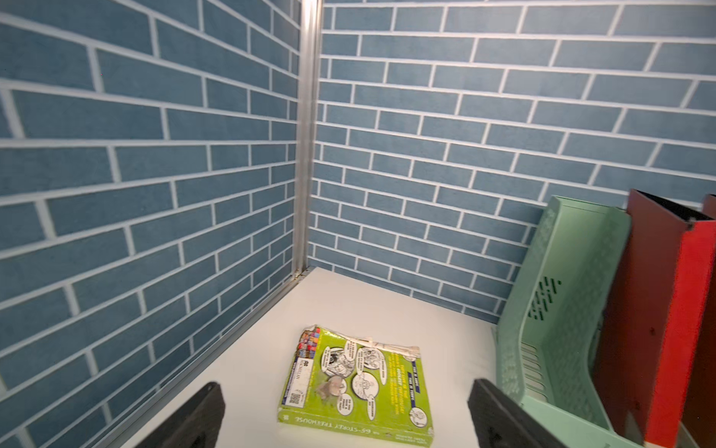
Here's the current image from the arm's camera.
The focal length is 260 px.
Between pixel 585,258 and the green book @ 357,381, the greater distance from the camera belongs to pixel 585,258.
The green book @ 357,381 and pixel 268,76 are 51 centimetres apart.
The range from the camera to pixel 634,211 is 36 centimetres.
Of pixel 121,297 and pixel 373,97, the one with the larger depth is pixel 373,97.
